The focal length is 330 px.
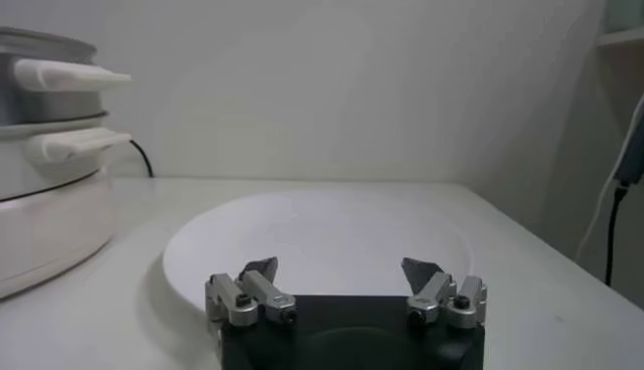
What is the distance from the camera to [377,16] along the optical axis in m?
0.58

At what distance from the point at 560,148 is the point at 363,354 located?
0.72m

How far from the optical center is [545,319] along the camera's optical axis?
27.5 centimetres

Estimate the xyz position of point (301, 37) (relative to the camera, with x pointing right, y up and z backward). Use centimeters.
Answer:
(-4.3, 26.5, -58.4)

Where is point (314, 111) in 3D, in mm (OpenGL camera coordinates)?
(-21, 142, -624)

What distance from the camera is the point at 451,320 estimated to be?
0.15 meters

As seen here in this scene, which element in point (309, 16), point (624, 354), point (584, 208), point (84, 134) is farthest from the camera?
point (584, 208)

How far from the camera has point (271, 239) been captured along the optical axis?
0.40 metres

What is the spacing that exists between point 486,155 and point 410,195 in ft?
0.67

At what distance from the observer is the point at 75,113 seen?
1.028 feet

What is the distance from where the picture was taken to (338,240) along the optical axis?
399 millimetres

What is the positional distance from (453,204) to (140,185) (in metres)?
0.56

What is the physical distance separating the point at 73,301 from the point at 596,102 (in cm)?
86.6

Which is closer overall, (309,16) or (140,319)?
(140,319)

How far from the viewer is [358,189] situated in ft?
2.02

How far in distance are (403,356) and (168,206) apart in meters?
0.47

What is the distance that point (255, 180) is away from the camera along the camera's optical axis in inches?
25.78

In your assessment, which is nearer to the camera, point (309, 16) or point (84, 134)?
point (84, 134)

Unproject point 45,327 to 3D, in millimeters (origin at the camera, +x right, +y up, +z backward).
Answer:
(-221, -111, -258)

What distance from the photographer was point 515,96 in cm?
62.7

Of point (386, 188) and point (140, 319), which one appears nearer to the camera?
point (140, 319)

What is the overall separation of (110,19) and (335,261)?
0.60 meters

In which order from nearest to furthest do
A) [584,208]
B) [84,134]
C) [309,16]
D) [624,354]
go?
[624,354]
[84,134]
[309,16]
[584,208]
